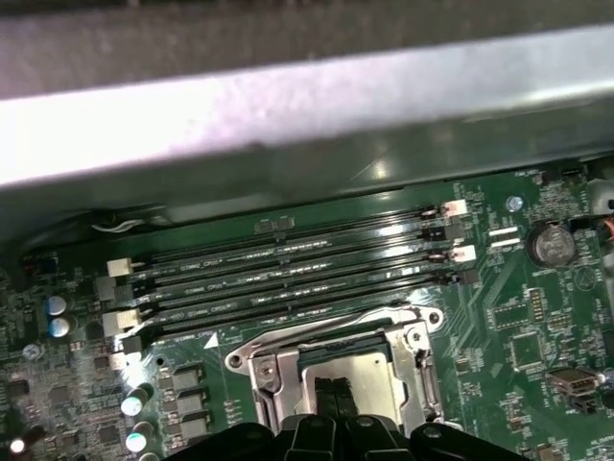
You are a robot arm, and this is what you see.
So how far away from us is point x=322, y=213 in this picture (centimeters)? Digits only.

17.5

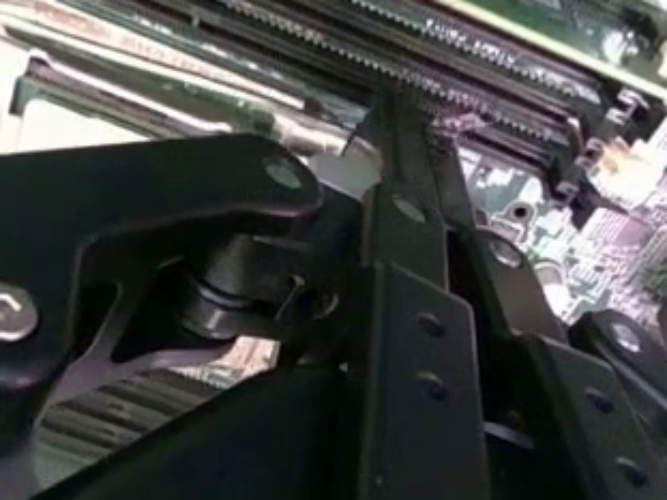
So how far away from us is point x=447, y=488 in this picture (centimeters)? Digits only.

7.1

